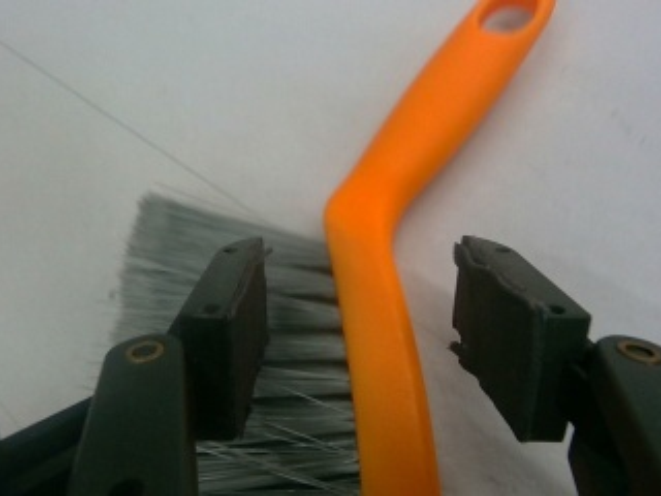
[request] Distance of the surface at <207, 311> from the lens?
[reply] 0.072m
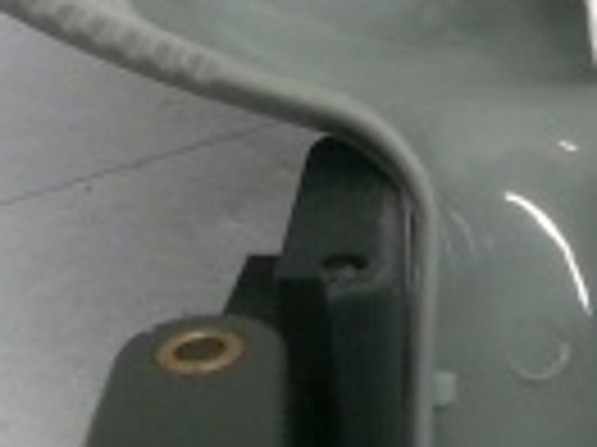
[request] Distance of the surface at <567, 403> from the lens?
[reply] 0.083m
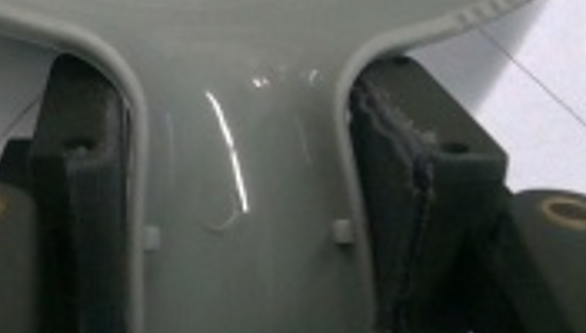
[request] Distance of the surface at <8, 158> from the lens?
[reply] 0.088m
